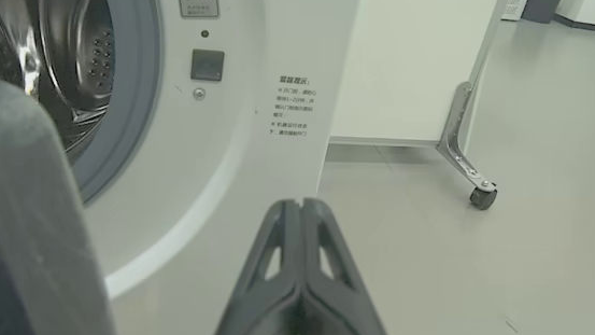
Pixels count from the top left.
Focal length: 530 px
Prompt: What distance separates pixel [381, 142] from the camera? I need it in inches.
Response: 48.2 in

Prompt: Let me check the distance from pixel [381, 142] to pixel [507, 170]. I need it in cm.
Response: 36.9 cm

